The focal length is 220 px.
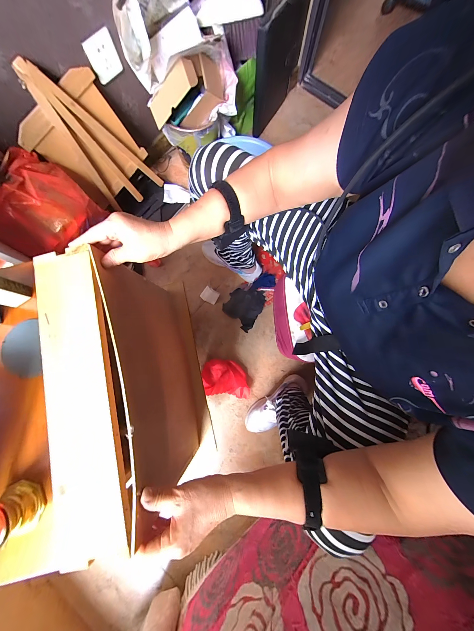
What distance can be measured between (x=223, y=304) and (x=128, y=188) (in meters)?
0.562

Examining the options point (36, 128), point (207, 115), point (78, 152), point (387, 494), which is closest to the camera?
point (387, 494)

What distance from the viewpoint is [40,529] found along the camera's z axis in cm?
28.5

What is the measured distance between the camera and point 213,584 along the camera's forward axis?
57.4 cm

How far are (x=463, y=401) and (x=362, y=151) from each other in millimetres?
258

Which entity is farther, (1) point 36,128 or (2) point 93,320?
(1) point 36,128

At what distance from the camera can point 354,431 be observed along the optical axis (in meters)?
0.350

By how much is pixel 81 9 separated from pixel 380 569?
137.4 cm

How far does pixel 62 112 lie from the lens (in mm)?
595

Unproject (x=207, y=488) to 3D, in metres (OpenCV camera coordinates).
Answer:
(-0.036, 0.214, 0.268)

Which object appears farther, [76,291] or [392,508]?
[76,291]

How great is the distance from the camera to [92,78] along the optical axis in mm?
624

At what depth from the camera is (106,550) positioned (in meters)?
0.243

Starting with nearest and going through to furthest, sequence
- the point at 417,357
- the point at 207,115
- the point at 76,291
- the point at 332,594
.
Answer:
the point at 417,357 → the point at 76,291 → the point at 332,594 → the point at 207,115

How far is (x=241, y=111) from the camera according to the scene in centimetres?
91.1

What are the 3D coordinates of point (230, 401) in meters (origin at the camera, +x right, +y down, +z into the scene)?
(-0.025, 0.312, 0.784)

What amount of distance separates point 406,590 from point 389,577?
0.024 meters

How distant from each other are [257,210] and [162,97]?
2.036ft

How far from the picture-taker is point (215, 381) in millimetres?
787

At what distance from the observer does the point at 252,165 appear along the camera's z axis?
33.5 centimetres

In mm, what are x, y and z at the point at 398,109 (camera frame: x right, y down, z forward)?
(131, -168, 177)

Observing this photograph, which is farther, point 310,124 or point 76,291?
point 310,124

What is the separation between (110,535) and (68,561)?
0.058 metres
